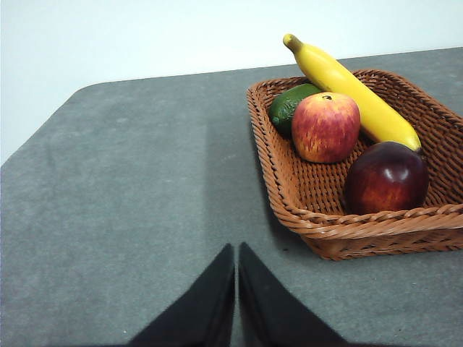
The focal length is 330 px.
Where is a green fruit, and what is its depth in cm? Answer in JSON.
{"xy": [290, 106], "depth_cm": 37.8}
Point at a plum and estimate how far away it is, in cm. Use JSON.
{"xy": [385, 178], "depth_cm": 24.5}
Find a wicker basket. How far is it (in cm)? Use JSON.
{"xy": [304, 195], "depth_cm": 31.4}
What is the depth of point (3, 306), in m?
0.247
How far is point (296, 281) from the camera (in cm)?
24.6
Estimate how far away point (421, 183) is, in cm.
24.6
